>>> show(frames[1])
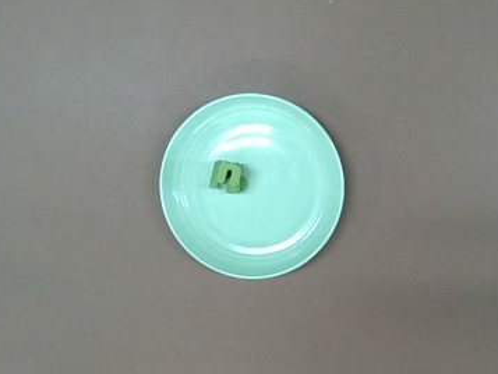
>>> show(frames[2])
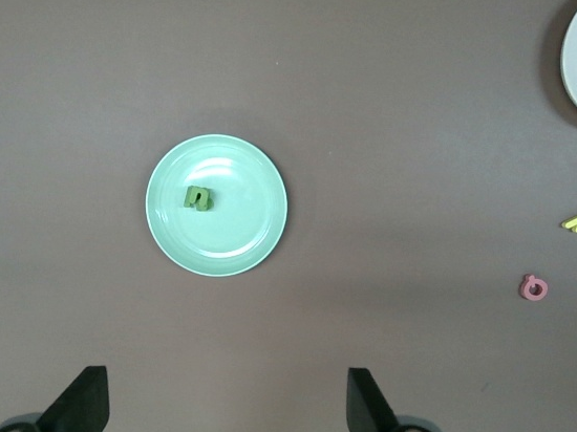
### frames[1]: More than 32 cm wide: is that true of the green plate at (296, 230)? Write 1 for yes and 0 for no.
0

